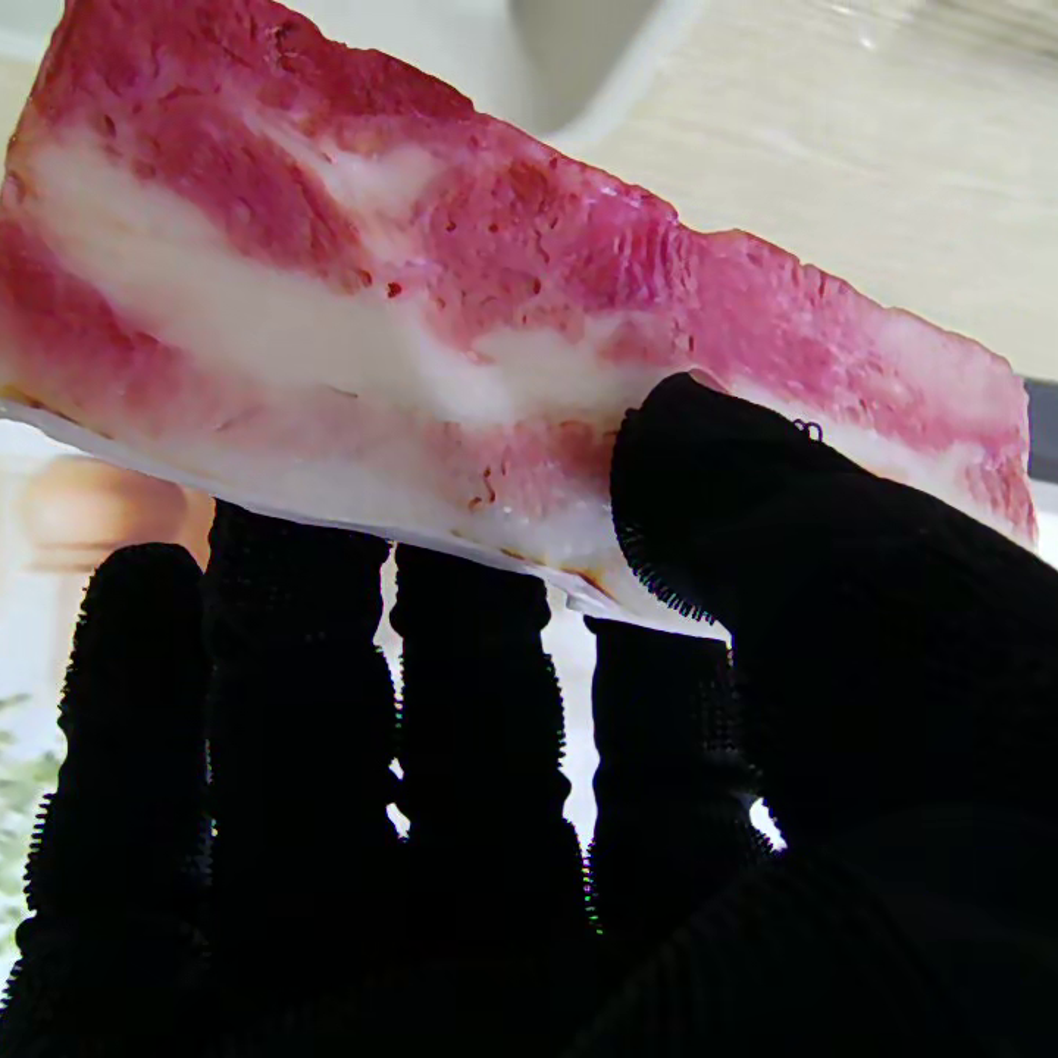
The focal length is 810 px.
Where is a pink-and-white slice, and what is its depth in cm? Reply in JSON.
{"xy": [373, 294], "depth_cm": 9.1}
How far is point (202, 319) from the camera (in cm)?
8.7
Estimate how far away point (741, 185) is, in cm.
34.6
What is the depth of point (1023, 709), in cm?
5.7
